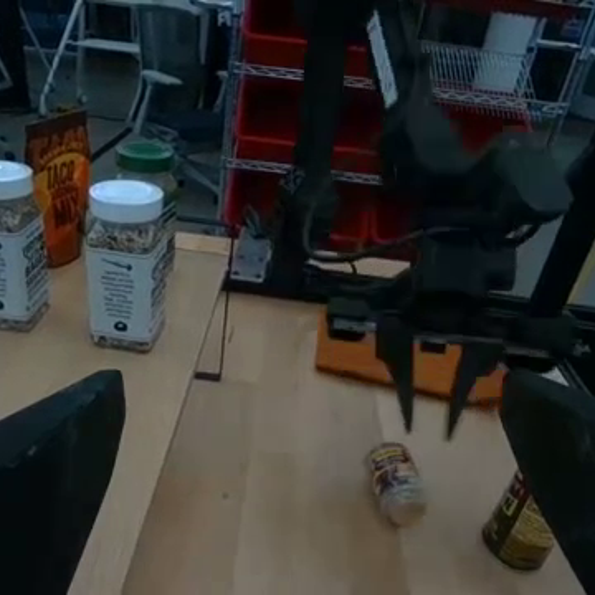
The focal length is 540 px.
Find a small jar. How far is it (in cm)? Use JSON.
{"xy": [395, 485], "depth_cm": 43.8}
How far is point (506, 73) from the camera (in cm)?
218.6
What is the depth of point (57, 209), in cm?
43.1
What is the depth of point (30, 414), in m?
0.08
